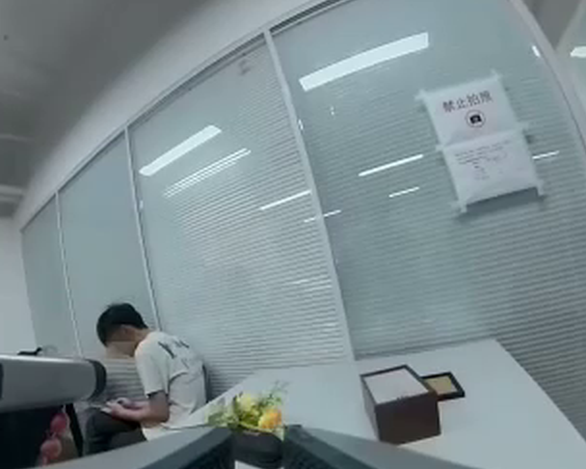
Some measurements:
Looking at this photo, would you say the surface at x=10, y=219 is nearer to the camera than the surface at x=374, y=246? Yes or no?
No
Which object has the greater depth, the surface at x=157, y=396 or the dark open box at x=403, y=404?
surface at x=157, y=396
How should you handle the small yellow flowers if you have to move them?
Gently, without crushing the petals
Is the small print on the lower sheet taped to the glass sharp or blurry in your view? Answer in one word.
Blurry
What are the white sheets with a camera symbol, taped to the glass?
A no-photography notice
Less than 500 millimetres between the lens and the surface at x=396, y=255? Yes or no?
No
